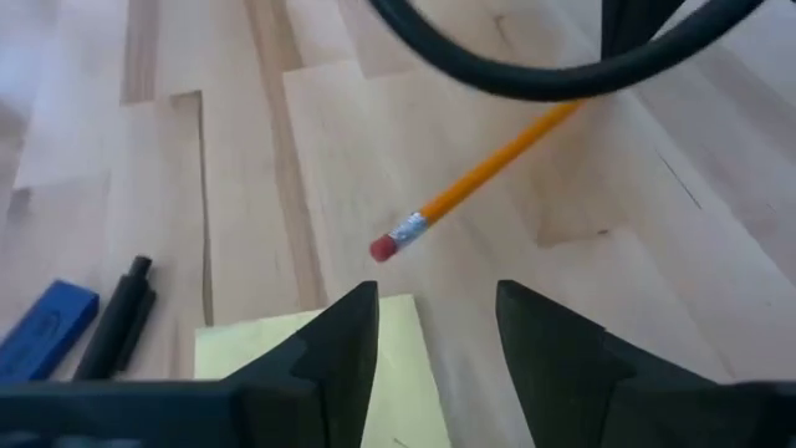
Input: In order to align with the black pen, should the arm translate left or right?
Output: left
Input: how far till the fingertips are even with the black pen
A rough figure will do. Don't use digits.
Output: three centimetres
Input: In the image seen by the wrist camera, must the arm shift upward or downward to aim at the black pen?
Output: down
